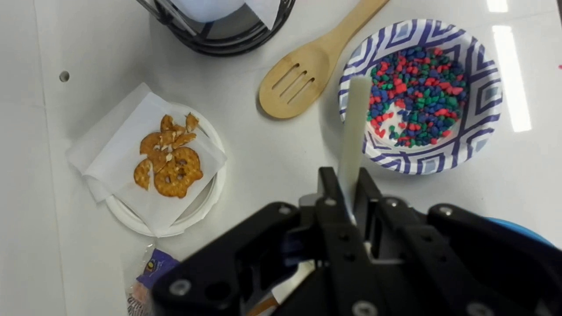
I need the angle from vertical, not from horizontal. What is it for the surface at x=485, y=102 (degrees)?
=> 32
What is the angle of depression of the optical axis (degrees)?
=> 80
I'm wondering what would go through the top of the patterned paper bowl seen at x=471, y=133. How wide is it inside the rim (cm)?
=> 13.5
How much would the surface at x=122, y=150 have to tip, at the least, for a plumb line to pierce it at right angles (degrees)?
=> 26
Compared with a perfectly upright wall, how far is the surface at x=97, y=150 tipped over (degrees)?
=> 77
